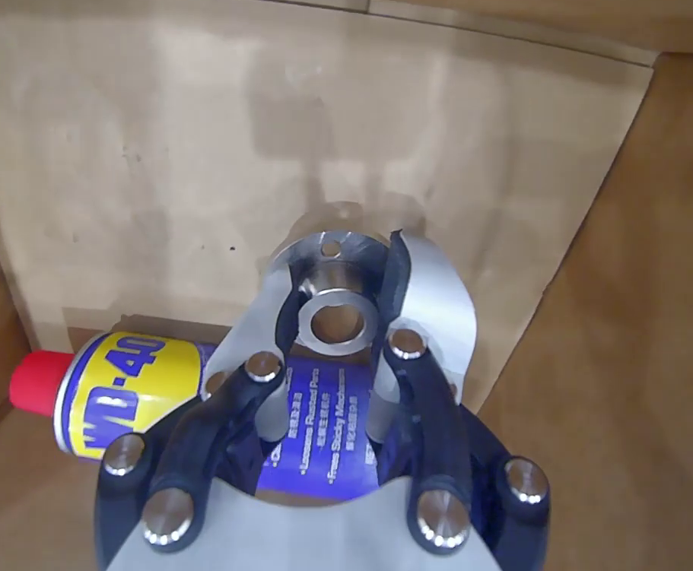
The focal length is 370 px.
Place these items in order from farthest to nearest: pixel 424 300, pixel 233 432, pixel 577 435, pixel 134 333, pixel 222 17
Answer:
pixel 134 333, pixel 577 435, pixel 222 17, pixel 424 300, pixel 233 432

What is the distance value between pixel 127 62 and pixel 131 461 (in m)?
0.144

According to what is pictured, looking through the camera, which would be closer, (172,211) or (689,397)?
(689,397)

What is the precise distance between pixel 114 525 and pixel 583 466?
0.526 ft

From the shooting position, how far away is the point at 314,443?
0.524ft

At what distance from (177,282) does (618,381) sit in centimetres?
19.8

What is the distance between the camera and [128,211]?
164mm

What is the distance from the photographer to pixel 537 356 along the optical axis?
184 mm

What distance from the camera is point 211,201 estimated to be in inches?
6.32

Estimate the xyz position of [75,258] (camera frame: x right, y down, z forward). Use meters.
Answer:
(-0.143, -0.014, 0.177)

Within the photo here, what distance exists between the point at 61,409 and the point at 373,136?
182 mm

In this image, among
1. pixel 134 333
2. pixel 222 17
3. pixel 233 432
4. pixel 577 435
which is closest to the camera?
pixel 233 432

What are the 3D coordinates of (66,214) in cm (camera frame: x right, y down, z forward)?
(-13.8, -3.4, 16.4)

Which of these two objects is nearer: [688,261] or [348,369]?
[688,261]

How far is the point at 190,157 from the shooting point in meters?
0.150

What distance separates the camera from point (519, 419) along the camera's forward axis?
0.191 metres

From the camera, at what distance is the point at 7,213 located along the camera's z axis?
0.536ft

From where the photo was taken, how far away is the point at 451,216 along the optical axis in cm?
16.3

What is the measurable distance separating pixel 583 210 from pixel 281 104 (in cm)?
13.7

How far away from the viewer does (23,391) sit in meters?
0.166

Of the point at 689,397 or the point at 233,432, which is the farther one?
the point at 689,397

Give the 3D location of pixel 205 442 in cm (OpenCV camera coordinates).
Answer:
(-2.8, 3.1, 7.0)

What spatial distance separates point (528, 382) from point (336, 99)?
0.534ft
